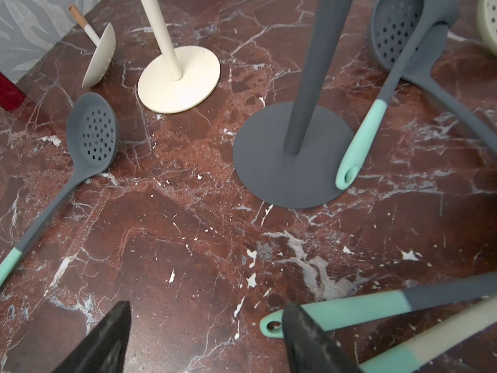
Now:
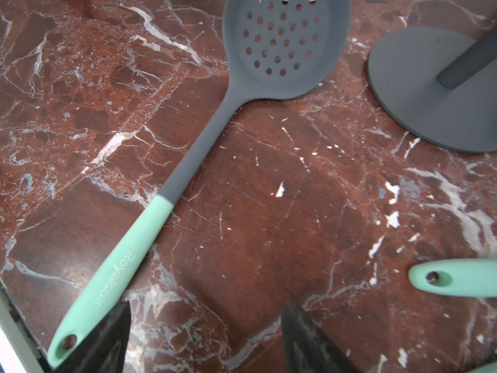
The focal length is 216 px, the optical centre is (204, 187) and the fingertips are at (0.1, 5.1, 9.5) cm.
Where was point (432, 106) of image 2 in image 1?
[279, 175]
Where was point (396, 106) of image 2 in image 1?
[252, 183]
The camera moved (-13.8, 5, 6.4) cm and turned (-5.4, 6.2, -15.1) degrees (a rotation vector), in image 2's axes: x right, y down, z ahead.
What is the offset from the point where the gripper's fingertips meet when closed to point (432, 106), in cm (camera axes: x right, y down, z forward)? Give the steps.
Same point in image 1: (279, 175)
Lens distortion: small
Without the rotation = (279, 175) rotated by (5.4, -6.2, 15.1) degrees = (257, 172)
Parallax in x = 257 - 432 = -175 px
Pixels from centre = 257 - 204 = 53 px
Depth = (focal length × move right - pixels from centre × move ahead) / parallax = (216 × (-13.8) - 53 × 6.4) / (-175) = (-2980.8 - 339.2) / (-175) = -3320 / (-175) = 19.0 cm
Right of the camera ≈ 20.1 cm
Down from the camera ≈ -6.7 cm
From the fingertips = (right, down, depth) - fingertips = (20.1, -6.7, 19.0) - (0.1, 5.1, 9.5) = (20.0, -11.8, 9.5) cm
Is that point where the fingertips would close? no
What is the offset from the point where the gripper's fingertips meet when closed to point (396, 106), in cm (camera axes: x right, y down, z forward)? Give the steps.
Same point in image 1: (252, 183)
Lens distortion: small
Without the rotation = (252, 183) rotated by (5.4, -6.2, 15.1) degrees = (230, 172)
Parallax in x = 230 - 396 = -166 px
Pixels from centre = 230 - 204 = 26 px
Depth = (focal length × move right - pixels from centre × move ahead) / parallax = (216 × (-13.8) - 26 × 6.4) / (-166) = (-2980.8 - 166.4) / (-166) = -3147.2 / (-166) = 19.0 cm
Right of the camera ≈ 16.9 cm
Down from the camera ≈ -6.7 cm
From the fingertips = (right, down, depth) - fingertips = (16.9, -6.7, 19.0) - (0.1, 5.1, 9.5) = (16.8, -11.8, 9.5) cm
Is that point where the fingertips would close? no
